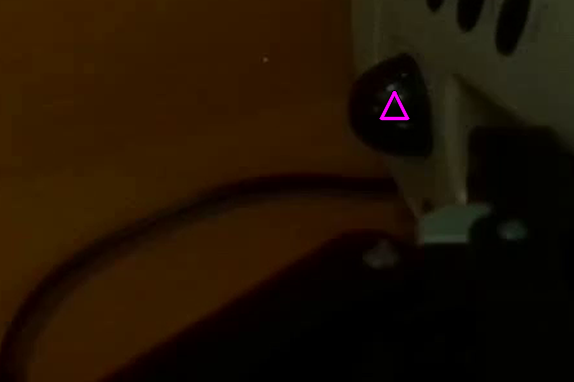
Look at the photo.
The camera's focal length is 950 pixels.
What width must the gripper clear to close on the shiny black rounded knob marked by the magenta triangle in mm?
20 mm

